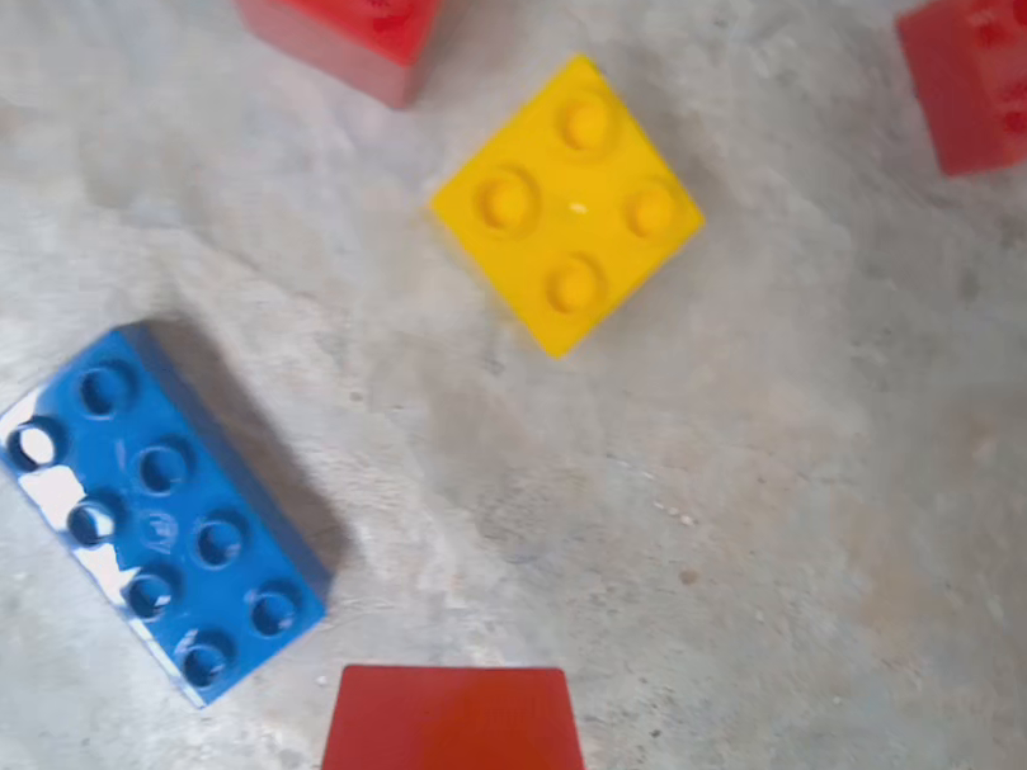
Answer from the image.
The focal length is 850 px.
[request] Would you say the blue lego brick seen at (117, 452) is narrower than 0.02 metres? (Y/N)
[reply] N.
[request] Should the blue lego brick seen at (117, 452) be moved right or left so that it lands in the horizontal middle of the photo?
[reply] Right.
